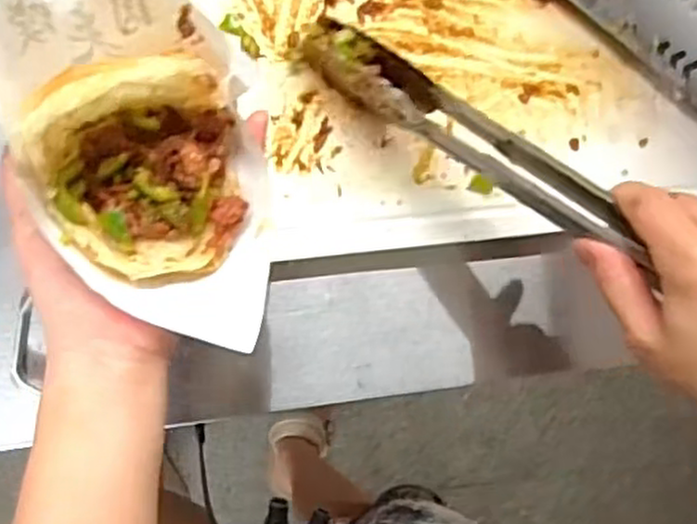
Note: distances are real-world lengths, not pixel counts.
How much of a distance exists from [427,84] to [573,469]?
1.087m

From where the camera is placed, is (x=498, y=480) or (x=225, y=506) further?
(x=498, y=480)

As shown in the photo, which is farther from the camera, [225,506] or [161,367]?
[225,506]

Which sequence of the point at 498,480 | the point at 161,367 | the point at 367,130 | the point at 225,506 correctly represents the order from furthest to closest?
the point at 498,480, the point at 225,506, the point at 367,130, the point at 161,367

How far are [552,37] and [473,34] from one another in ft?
0.152

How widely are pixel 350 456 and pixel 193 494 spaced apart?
294mm

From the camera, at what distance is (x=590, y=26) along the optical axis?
0.469 m

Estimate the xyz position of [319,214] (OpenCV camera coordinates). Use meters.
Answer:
(-0.020, -0.028, 0.452)

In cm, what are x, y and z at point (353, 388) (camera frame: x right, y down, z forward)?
(0.1, 8.3, 47.7)

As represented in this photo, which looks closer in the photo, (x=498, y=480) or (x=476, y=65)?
(x=476, y=65)

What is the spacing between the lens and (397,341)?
47.4cm

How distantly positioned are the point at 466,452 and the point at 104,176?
3.707 ft

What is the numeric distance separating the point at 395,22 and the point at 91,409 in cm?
28.6

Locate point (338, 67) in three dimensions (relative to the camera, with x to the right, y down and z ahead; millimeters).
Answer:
(-9, -107, 425)

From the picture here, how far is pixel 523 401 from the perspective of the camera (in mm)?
1333

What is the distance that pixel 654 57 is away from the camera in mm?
468

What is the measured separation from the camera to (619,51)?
1.538 ft

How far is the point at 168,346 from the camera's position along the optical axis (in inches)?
12.82

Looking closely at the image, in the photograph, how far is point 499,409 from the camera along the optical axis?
52.69 inches

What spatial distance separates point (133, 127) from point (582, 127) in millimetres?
268

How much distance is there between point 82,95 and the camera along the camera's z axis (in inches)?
11.00

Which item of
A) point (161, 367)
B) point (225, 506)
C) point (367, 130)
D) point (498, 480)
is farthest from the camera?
point (498, 480)

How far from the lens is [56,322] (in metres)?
0.312
